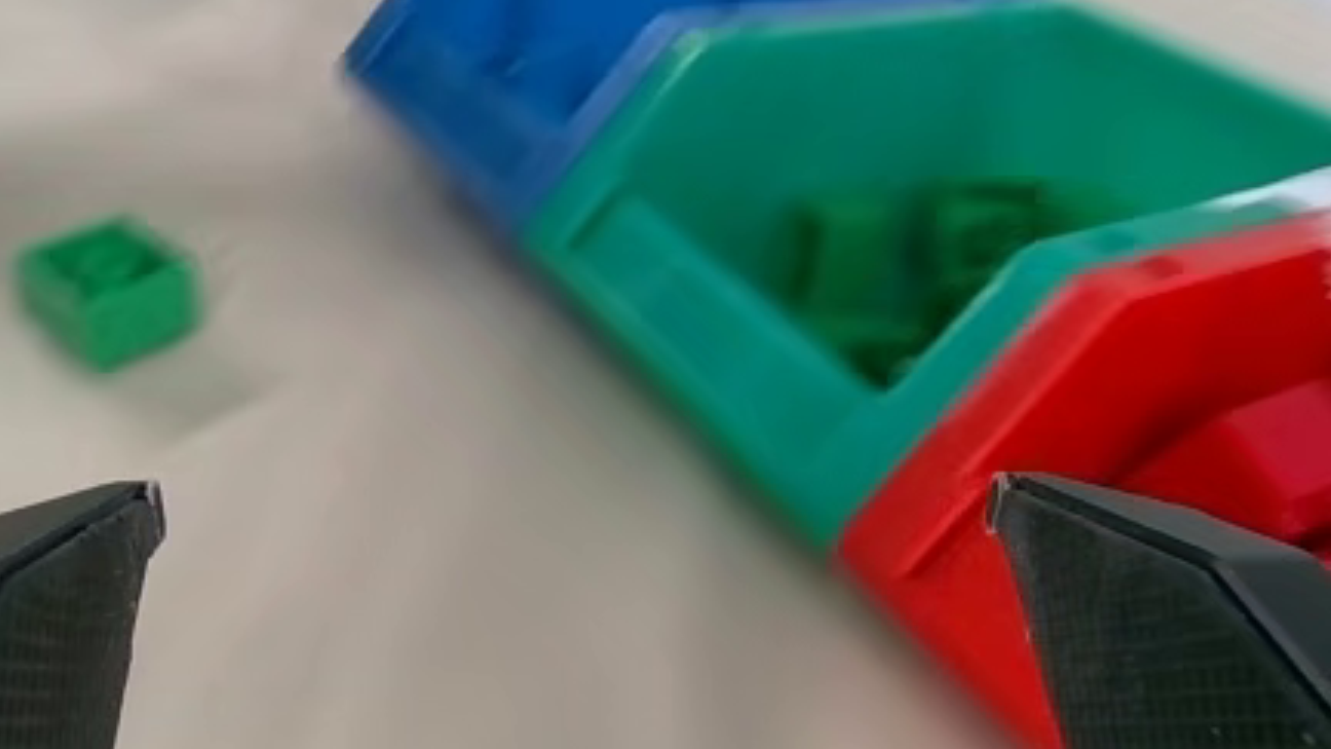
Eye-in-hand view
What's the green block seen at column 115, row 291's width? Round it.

4 cm

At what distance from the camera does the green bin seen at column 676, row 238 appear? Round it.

27 cm

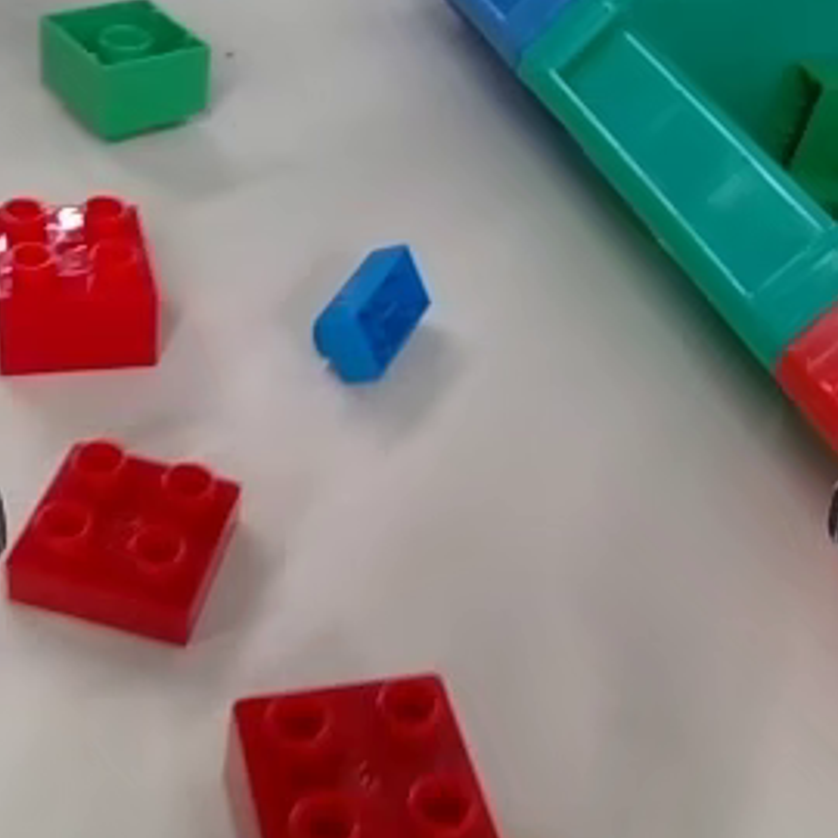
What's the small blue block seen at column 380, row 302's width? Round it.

2 cm

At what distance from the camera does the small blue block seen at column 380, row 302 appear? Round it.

25 cm

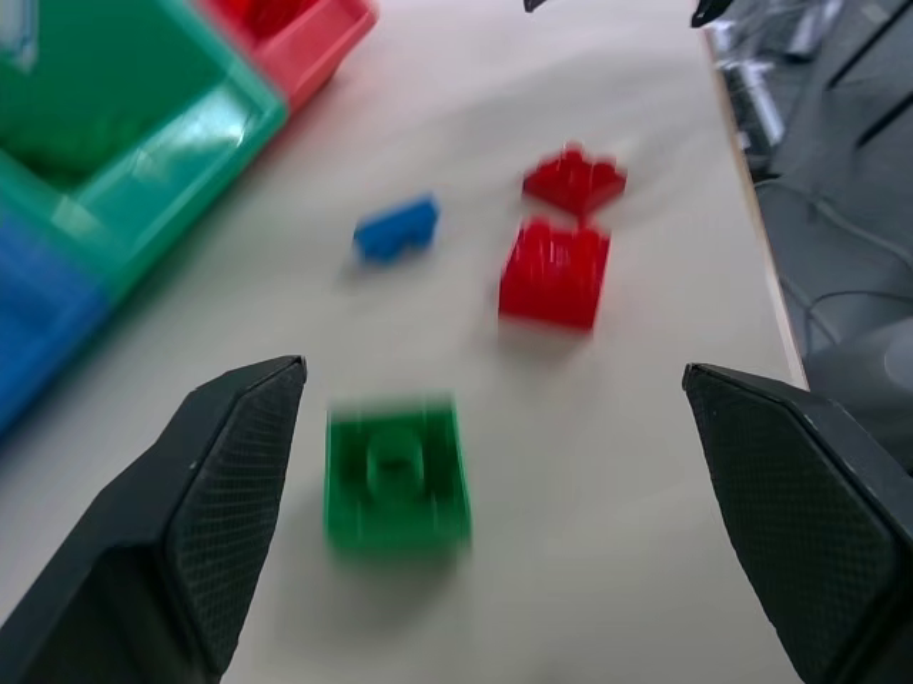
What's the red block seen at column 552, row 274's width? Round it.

3 cm

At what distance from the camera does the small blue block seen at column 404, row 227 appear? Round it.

21 cm

